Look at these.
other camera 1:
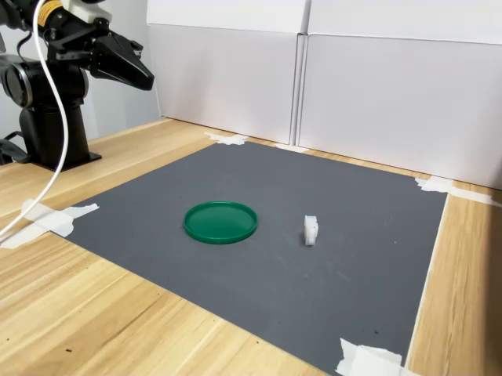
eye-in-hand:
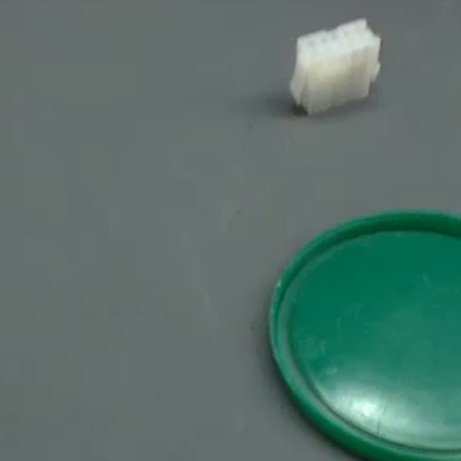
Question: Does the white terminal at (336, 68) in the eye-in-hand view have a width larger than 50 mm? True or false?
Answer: false

